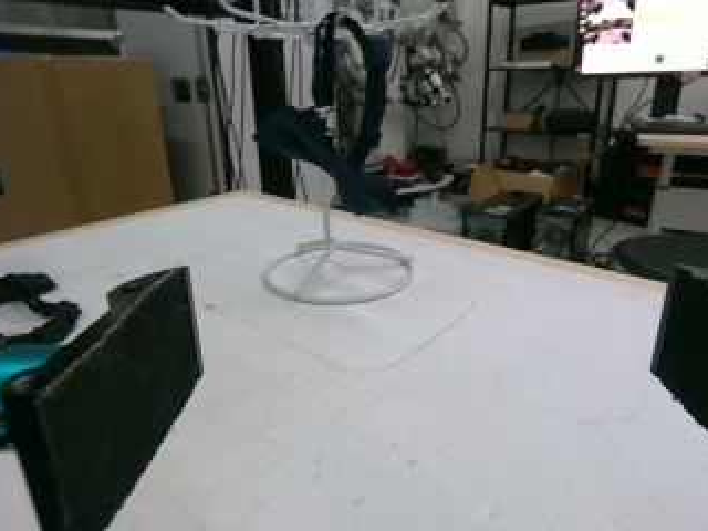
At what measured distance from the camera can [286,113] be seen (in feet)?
1.038

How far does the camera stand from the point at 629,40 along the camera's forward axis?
1.431 metres

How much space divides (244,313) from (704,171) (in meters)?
2.485

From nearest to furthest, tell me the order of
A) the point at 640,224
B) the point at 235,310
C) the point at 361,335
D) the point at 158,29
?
1. the point at 361,335
2. the point at 235,310
3. the point at 158,29
4. the point at 640,224

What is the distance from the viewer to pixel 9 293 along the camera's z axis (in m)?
0.404

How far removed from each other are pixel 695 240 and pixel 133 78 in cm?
196.4

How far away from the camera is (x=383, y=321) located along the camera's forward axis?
35.9cm

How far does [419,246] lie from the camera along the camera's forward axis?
0.509m

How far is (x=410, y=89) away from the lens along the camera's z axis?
3.105m

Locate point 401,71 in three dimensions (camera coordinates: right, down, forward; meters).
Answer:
(0.310, -1.254, 3.094)

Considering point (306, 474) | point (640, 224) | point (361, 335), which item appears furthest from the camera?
point (640, 224)

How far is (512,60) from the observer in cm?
307.5

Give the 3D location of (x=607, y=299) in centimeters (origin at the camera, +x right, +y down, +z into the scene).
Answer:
(20.4, 2.8, 37.8)

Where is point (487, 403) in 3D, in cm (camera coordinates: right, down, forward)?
(7.6, 7.8, 26.9)

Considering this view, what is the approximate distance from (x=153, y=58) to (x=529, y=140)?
2308 mm

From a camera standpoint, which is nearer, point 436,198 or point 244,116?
point 244,116

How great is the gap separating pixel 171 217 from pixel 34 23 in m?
1.885

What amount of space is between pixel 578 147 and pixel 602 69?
1587 millimetres

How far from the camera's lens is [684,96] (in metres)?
2.501

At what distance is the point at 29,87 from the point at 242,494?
1910 mm

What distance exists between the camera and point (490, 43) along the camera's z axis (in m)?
2.962

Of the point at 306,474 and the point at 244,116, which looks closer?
the point at 306,474
